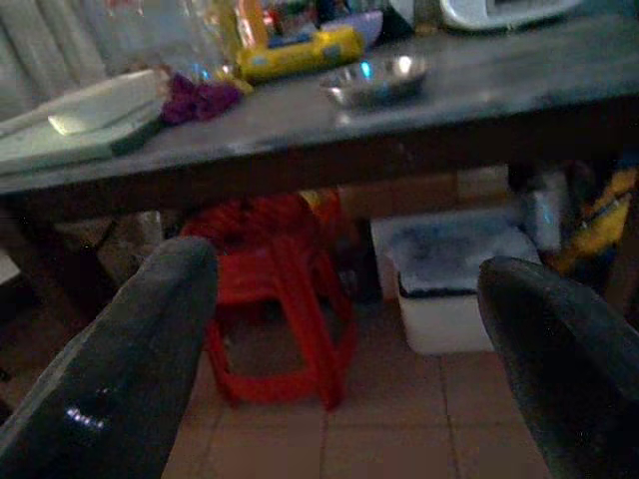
[request] I need to know if the red stool located at (x=281, y=289) is closer than 30 centimetres to the camera. Yes or no?
[reply] No.
[request] Compute the depth of the point at (x=436, y=319) in camera coordinates.
[reply] ~90.4 centimetres.
[request] Which is nearer to the camera, would you say: the point at (x=556, y=113) or the point at (x=197, y=310)?
[reply] The point at (x=197, y=310).
[request] Need to know the nearer one: the point at (x=575, y=92) or the point at (x=202, y=334).
[reply] The point at (x=202, y=334).
[request] Under 60 centimetres from the camera, the point at (x=530, y=243)? Yes or no?
[reply] No.
[request] Any idea how far the point at (x=436, y=319) is from the red stool located at (x=281, y=289)?
[reply] ~37.0 centimetres.
